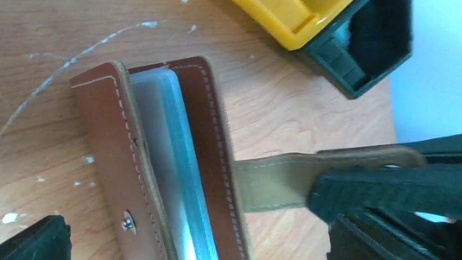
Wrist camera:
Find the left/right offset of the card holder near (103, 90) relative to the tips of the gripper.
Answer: 36 millimetres left
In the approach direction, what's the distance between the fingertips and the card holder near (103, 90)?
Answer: 47 millimetres
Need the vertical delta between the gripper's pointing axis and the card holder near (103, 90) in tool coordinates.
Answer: 26 millimetres up
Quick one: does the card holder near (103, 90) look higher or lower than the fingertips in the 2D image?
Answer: higher
